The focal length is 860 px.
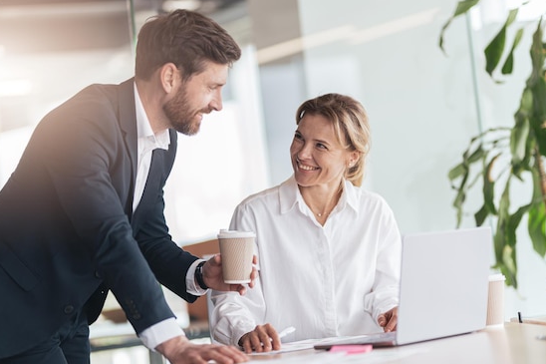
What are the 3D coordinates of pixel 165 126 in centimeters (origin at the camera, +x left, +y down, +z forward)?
(25, -13, 203)

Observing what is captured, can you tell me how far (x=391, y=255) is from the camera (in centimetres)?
251

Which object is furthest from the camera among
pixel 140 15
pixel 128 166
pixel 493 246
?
pixel 140 15

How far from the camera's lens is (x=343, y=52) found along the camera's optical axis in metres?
4.02

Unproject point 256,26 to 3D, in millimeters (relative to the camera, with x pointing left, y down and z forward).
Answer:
(76, -716, 3955)

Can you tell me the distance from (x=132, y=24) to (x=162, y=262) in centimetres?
174

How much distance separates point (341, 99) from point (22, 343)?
125 cm

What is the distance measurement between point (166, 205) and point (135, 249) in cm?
252

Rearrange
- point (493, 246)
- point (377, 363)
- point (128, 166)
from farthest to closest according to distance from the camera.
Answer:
point (493, 246), point (128, 166), point (377, 363)

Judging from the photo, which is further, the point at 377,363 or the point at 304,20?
the point at 304,20

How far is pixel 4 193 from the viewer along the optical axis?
77.1 inches

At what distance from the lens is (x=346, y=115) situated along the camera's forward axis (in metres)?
2.62

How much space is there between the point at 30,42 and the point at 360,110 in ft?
7.09

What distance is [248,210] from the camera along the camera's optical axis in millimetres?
2530

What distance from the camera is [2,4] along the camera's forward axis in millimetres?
4225

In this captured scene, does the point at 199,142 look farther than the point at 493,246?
Yes

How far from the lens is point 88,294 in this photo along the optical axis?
6.46 ft

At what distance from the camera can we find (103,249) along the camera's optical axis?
1.72m

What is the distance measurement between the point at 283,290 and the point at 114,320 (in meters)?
1.94

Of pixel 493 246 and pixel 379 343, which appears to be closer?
pixel 379 343

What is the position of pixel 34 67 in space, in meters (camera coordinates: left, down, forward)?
(1.17, -0.56, 4.20)

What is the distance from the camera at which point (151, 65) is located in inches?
78.3

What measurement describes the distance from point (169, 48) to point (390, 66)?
2.27m
